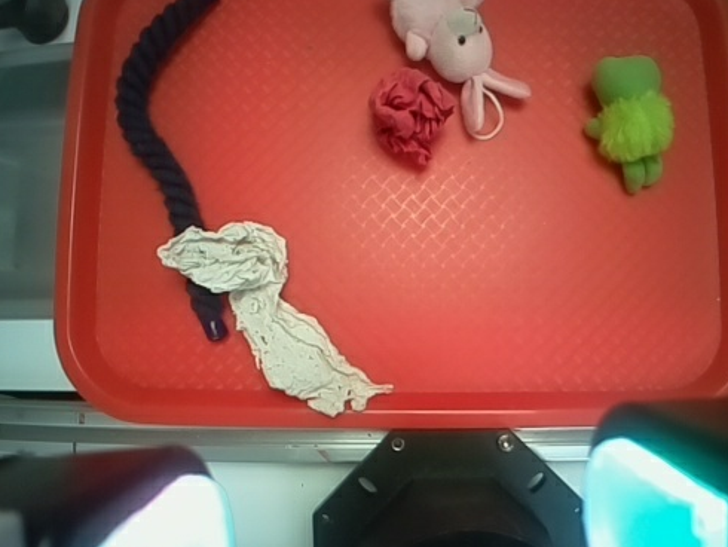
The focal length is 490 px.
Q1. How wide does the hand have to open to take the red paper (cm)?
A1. 4.3

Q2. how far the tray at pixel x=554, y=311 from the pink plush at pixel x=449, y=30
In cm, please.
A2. 17.0

